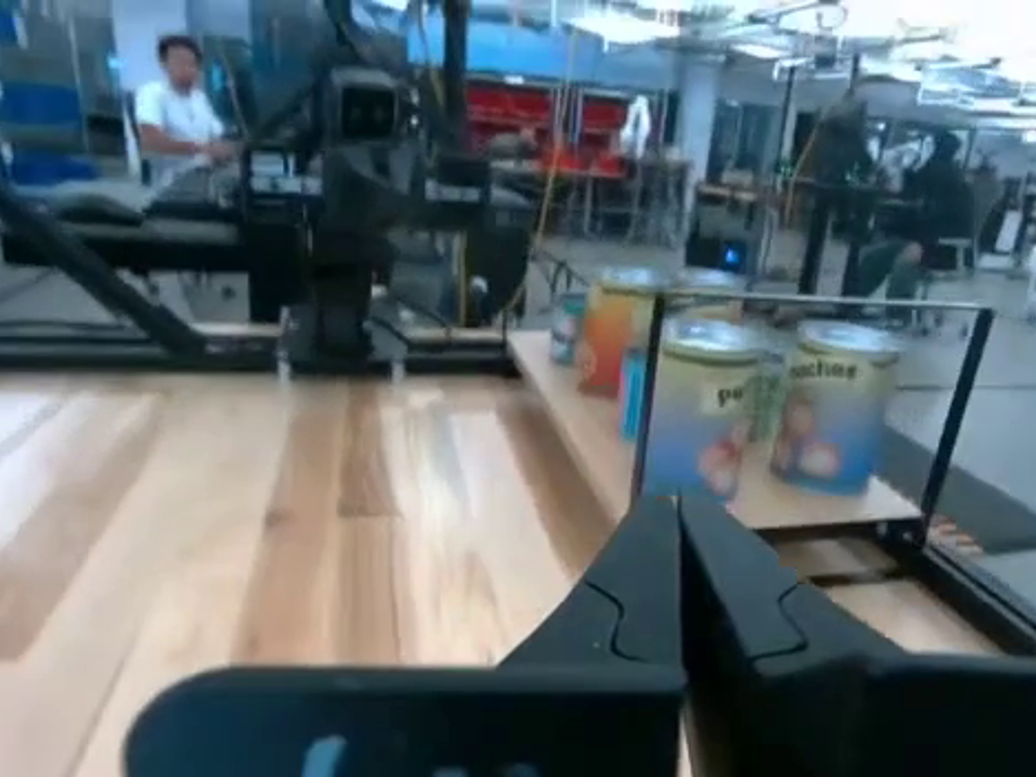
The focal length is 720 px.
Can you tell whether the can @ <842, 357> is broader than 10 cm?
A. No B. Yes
A
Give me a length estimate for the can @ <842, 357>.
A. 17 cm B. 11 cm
B
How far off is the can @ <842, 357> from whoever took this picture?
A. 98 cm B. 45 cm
B
